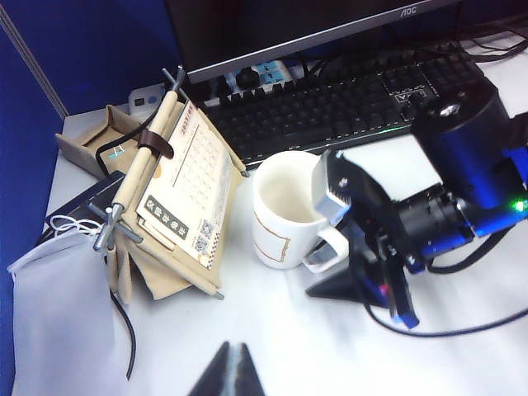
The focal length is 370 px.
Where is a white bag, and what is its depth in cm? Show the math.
Position in the image: (67, 355)
Endpoints: (13, 317), (112, 313)
Span in the image = sqrt((112 - 13)**2 + (317 - 313)**2) = 99 px
True span ~ 10.7 cm
Depth = focal length * true span / span in the image = 370 * 10.7 / 99 = 40.0 cm
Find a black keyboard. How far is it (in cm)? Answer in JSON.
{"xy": [367, 102], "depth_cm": 55.2}
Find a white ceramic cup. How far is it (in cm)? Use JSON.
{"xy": [289, 227], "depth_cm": 33.2}
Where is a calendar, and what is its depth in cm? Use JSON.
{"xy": [182, 205], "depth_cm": 39.9}
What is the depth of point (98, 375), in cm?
35.4
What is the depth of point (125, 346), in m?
0.403
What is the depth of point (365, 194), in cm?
30.2
